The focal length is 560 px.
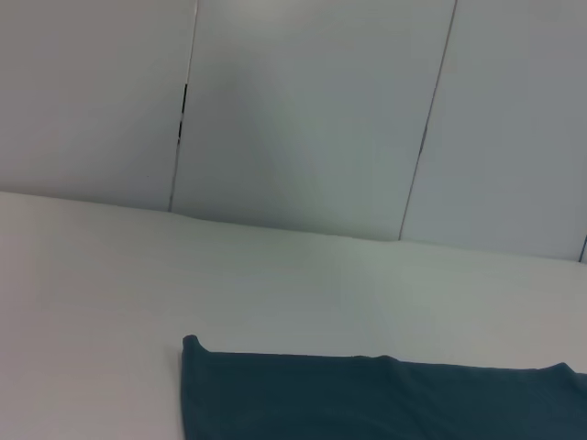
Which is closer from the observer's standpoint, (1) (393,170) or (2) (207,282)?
(2) (207,282)

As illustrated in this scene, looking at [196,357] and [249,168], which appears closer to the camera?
[196,357]

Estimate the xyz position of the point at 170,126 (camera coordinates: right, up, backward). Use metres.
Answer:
(-0.178, 0.147, -0.849)

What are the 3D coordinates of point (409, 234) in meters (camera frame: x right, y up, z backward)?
(0.214, -0.018, -0.982)

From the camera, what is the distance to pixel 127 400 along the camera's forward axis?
1.276 ft

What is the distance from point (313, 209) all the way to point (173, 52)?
0.33 meters

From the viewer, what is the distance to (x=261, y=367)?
1.516 feet

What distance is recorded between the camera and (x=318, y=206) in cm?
92.9

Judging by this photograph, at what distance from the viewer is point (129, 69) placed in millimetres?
816

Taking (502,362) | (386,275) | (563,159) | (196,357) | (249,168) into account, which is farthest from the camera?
(563,159)

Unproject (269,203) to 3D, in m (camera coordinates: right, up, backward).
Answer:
(-0.030, 0.033, -0.911)

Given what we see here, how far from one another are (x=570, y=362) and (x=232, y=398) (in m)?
0.39

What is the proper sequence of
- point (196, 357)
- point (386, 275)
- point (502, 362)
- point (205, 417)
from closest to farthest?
1. point (205, 417)
2. point (196, 357)
3. point (502, 362)
4. point (386, 275)

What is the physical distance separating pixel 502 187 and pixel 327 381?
2.225 feet

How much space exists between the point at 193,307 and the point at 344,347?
0.506 ft

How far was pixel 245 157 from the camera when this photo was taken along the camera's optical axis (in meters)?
0.88

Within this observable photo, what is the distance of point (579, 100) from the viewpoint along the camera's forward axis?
0.99 meters

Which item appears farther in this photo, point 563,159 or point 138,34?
point 563,159

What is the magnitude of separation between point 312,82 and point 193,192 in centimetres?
25.3

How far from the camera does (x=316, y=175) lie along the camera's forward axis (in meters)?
0.92

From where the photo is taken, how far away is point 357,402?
434mm

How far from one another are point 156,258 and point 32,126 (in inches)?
11.84

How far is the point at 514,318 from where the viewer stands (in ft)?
2.31
